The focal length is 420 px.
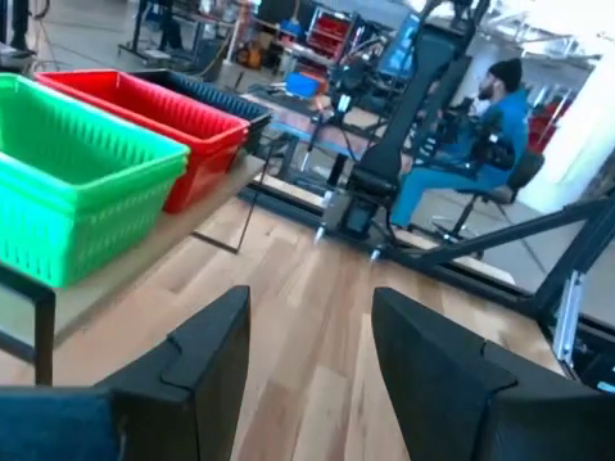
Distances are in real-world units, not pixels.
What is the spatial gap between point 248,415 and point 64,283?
0.716 ft

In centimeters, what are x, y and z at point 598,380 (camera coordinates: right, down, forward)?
(51.1, 26.4, 75.4)

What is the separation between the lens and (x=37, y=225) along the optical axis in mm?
199

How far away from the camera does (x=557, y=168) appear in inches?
143.42

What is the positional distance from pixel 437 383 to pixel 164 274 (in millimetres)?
472

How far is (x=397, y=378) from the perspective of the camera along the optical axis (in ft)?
0.29

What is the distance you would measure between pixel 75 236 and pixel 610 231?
76.4 centimetres

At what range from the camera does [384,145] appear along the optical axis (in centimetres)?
72.2

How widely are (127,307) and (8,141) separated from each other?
20.1cm

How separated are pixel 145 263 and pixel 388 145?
53.4 cm

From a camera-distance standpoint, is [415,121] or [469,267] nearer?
[415,121]

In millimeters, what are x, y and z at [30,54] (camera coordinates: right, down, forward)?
(-2205, -1400, 3152)

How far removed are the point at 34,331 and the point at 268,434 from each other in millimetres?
234

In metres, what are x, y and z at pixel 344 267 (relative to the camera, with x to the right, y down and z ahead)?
(0.059, 0.060, 0.679)

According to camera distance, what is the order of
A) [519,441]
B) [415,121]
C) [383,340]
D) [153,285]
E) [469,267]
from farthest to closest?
[469,267]
[415,121]
[153,285]
[383,340]
[519,441]

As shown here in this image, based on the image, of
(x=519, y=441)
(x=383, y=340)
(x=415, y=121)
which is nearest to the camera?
(x=519, y=441)

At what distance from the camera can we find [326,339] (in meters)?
0.50

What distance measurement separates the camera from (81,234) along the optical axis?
0.674 ft

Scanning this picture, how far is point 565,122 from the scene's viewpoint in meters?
3.56

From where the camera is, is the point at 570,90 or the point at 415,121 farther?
the point at 570,90

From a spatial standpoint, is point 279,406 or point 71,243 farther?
point 279,406

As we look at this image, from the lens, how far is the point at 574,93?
3522mm

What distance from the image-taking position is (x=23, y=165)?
0.625 ft
